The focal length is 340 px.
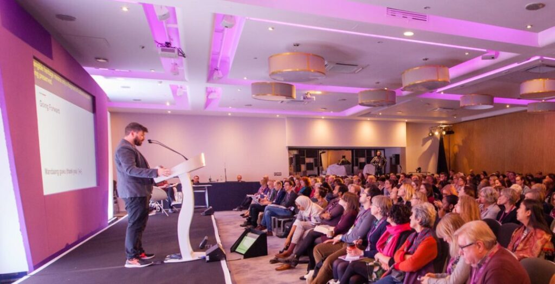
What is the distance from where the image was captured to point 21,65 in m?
3.90

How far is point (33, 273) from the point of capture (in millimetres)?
3719

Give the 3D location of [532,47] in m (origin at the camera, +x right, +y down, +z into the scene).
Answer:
(4.26, -1.57, 5.76)

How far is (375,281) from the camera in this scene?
129 inches

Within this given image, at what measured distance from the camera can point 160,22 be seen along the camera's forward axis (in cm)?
564

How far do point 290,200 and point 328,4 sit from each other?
4.49m

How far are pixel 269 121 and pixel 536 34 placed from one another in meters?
9.55

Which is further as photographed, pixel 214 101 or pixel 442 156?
pixel 442 156

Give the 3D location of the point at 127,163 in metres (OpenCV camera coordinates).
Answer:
(-1.59, 0.23, 3.64)

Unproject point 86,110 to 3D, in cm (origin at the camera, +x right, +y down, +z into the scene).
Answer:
(-347, -57, 625)

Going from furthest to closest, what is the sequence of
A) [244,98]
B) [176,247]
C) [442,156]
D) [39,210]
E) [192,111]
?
[442,156] > [192,111] > [244,98] > [176,247] > [39,210]

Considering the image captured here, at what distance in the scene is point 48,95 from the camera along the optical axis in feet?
15.5

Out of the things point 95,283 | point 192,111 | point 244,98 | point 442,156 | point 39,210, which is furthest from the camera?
point 442,156

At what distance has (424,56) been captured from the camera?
650 centimetres

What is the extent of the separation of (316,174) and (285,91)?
8.07 m

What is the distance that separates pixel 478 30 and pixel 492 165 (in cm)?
1147

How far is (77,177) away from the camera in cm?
555

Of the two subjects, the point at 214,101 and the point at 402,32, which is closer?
the point at 402,32

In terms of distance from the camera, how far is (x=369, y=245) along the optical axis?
3838mm

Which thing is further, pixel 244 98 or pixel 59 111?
pixel 244 98

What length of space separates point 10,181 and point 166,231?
9.19ft

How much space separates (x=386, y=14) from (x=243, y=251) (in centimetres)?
435

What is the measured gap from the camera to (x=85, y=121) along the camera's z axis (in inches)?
243
